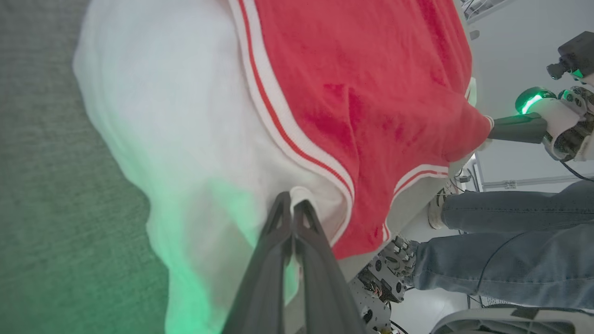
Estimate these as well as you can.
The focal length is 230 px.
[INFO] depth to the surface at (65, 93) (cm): 7.4
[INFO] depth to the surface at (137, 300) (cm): 8.7
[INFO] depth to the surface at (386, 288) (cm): 46.1
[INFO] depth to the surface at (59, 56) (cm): 7.3
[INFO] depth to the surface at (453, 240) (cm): 63.5
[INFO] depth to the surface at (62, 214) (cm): 7.3
